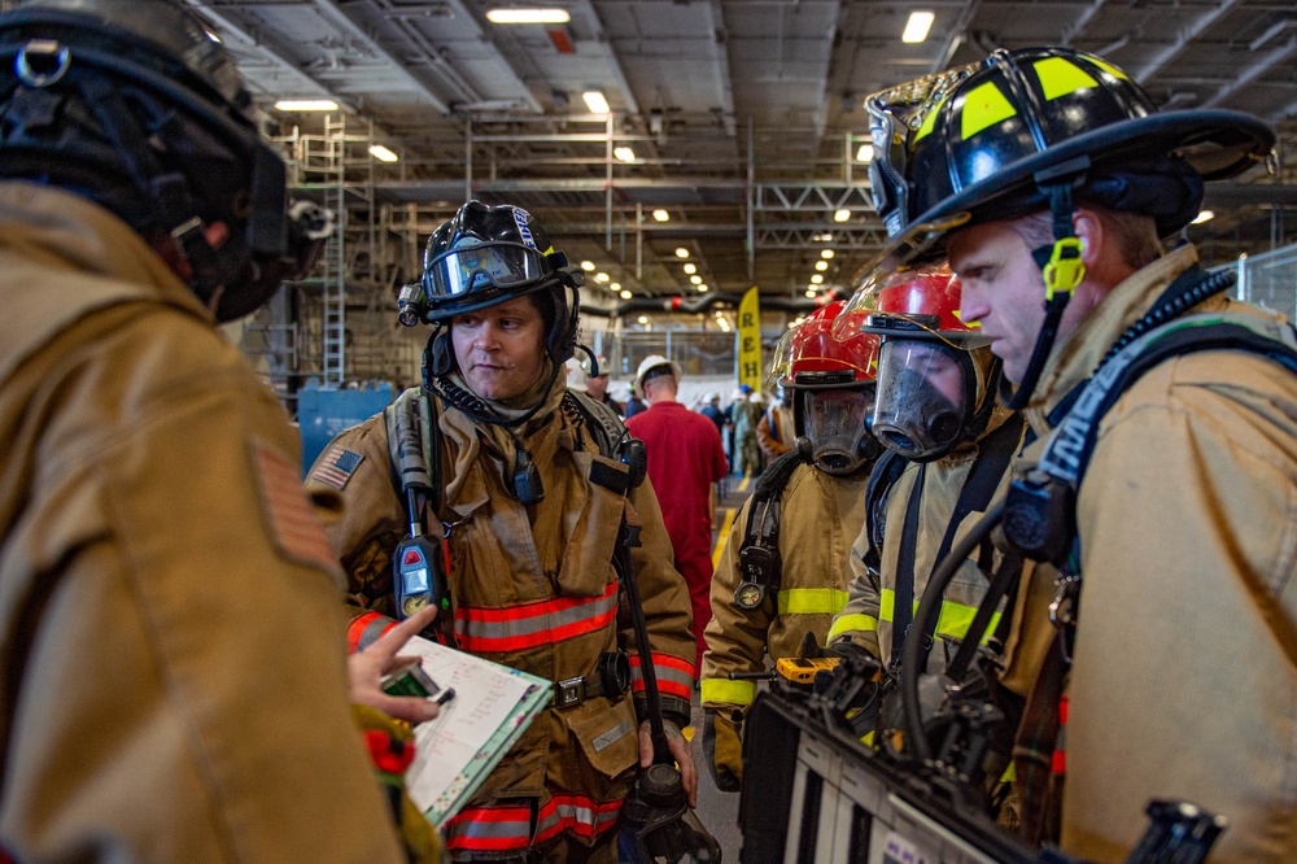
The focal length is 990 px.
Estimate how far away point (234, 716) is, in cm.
68.8
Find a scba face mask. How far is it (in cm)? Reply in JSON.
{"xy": [922, 397], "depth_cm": 163.6}
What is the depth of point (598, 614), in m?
1.660
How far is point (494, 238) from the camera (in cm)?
172.9
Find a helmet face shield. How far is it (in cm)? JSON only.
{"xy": [483, 267], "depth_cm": 170.3}
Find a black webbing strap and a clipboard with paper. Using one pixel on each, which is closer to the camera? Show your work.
Black webbing strap: pixel (907, 568), depth ≈ 156.2 cm
Clipboard with paper: pixel (467, 725), depth ≈ 115.9 cm
Comparison: 115.9 < 156.2
Closer to the camera: clipboard with paper
